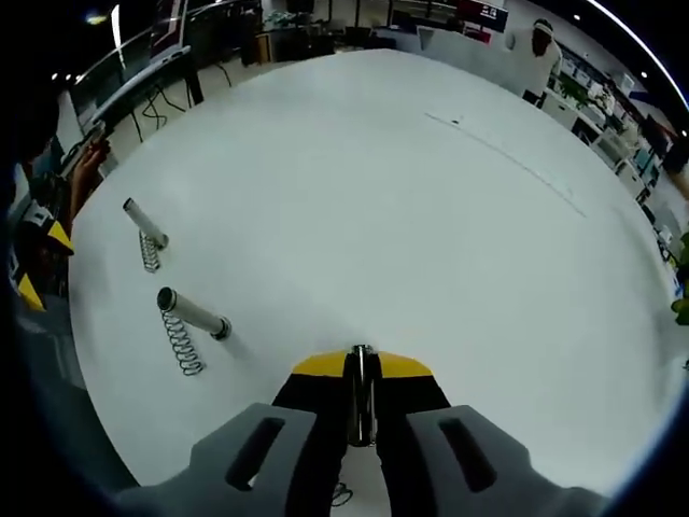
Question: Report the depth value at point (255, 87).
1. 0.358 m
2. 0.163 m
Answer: 1.

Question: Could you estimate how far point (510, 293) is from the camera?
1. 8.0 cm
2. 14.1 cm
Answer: 2.

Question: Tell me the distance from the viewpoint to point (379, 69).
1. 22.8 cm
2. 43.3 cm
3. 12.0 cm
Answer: 2.

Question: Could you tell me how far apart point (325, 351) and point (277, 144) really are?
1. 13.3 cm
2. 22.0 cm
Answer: 2.

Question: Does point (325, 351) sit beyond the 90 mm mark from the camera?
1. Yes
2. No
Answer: 1.

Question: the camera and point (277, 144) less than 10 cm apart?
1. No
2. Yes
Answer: 1.

